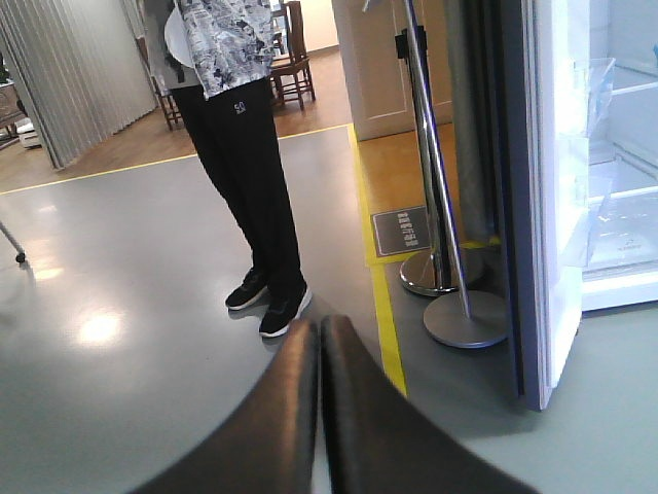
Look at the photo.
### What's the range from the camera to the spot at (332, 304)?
roughly 72.0 inches

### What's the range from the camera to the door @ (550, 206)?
roughly 37.6 inches

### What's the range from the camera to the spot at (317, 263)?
roughly 84.3 inches

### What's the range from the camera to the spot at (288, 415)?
roughly 3.0 inches

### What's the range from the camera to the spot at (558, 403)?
roughly 47.7 inches

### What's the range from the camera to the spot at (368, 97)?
roughly 138.8 inches

